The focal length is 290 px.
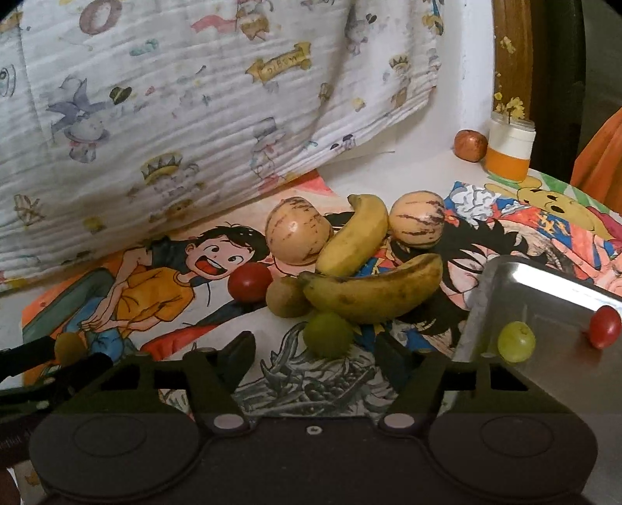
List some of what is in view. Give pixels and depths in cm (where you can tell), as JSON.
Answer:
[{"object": "cherry tomato", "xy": [605, 326]}, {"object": "red tomato", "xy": [249, 282], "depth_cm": 19.1}, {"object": "green grape", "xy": [516, 342], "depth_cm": 13.7}, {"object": "metal tray", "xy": [544, 295], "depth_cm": 18.2}, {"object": "jar", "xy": [510, 150], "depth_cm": 34.7}, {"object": "green fruit", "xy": [327, 335], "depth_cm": 15.6}]

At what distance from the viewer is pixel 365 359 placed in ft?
0.524

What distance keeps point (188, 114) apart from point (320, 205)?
0.169 meters

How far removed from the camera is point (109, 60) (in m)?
0.132

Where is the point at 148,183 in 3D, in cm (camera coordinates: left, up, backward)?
(13.4, 6.8, -20.2)

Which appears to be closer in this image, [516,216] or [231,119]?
[231,119]

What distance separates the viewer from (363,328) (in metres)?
0.177

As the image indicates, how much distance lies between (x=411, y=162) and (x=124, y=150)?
402 millimetres

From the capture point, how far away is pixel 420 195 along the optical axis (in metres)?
0.221

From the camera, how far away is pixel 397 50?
277 mm

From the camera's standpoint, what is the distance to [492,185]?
14.44 inches

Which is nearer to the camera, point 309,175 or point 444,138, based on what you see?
point 309,175

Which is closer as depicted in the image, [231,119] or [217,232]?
[231,119]

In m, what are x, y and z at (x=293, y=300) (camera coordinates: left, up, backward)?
(0.013, -0.020, -0.177)

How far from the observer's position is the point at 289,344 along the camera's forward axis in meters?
0.170

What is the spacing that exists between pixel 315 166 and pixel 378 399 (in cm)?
25.1

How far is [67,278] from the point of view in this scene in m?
0.212

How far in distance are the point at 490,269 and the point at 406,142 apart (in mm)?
295
